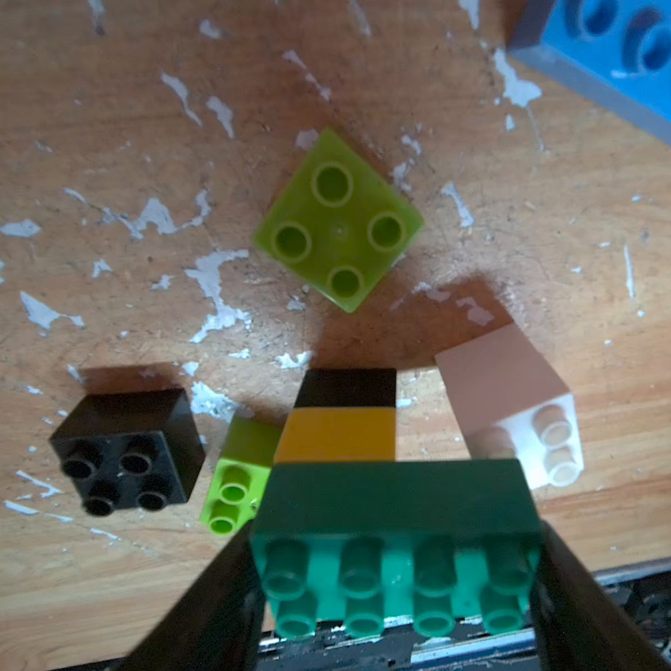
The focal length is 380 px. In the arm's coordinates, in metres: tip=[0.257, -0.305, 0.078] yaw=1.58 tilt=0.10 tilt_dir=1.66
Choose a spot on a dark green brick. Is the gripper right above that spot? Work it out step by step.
Dark green brick: at (395, 502)
Where the gripper would land: (393, 537)
Error right in the image ≈ 0.001 m
Error up in the image ≈ 0.017 m
Image right, in the arm's axes = (cos(yaw), sin(yaw)) = (cos(1.58), sin(1.58)) = (-0.009, 1.000)
Image up, in the arm's axes = (-sin(yaw), cos(yaw)) = (-1.000, -0.009)
Move = error right × image right + error up × image up = 0.001 × (-0.009, 1.000) + 0.017 × (-1.000, -0.009) = (-0.017, 0.001) m
Target = tip + move = (0.257, -0.305) + (-0.017, 0.001) = (0.240, -0.304) m
Distance to move = √((-0.017)² + 0.001²) = 0.017 m
Lined up (within 0.02 m)? 0.017 < 0.02, so yes
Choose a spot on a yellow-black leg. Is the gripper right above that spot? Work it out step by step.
Yellow-black leg: at (340, 429)
Where the gripper would land: (393, 537)
Error right in the image ≈ -0.013 m
Error up in the image ≈ 0.007 m
Image right, in the arm's axes = (cos(yaw), sin(yaw)) = (cos(1.58), sin(1.58)) = (-0.009, 1.000)
Image up, in the arm's axes = (-sin(yaw), cos(yaw)) = (-1.000, -0.009)
Move = error right × image right + error up × image up = -0.013 × (-0.009, 1.000) + 0.007 × (-1.000, -0.009) = (-0.007, -0.013) m
Target = tip + move = (0.257, -0.305) + (-0.007, -0.013) = (0.250, -0.318) m
Distance to move = √((-0.007)² + (-0.013)²) = 0.015 m
Lined up (within 0.02 m)? 0.015 < 0.02, so yes
